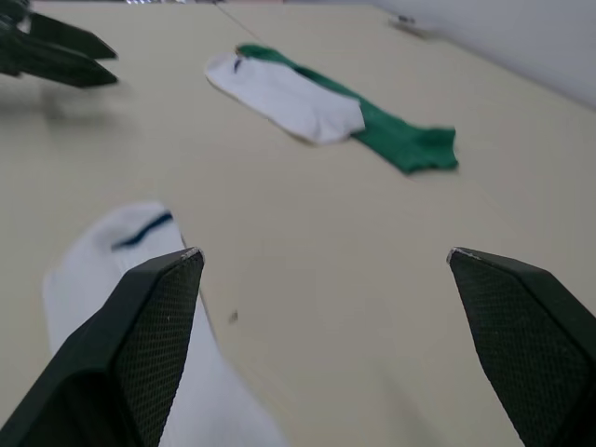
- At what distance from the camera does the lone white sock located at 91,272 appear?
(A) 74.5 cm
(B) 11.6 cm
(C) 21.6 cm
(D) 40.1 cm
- C
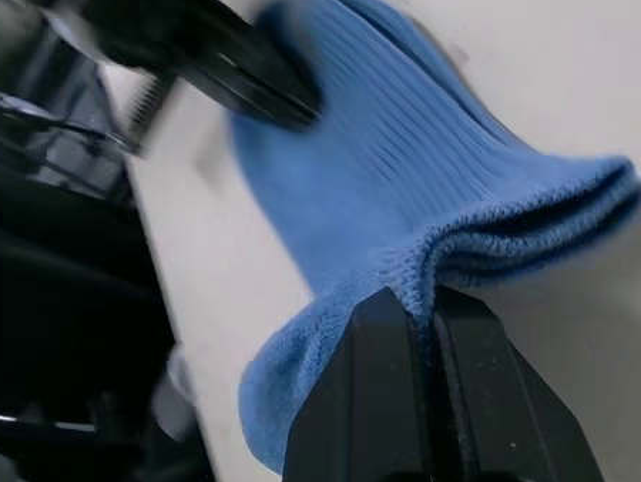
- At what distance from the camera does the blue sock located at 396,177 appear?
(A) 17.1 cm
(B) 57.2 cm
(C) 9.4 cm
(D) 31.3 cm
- A
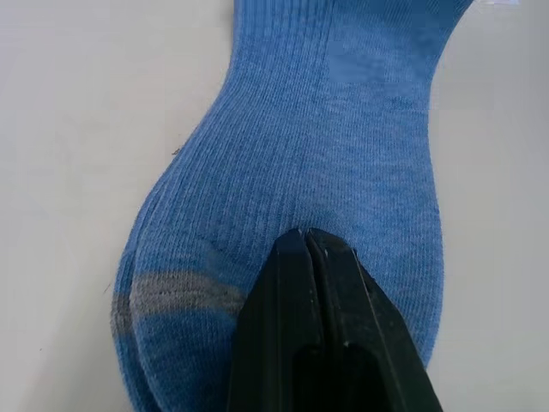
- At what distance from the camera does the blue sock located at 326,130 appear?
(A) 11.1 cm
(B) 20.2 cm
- A
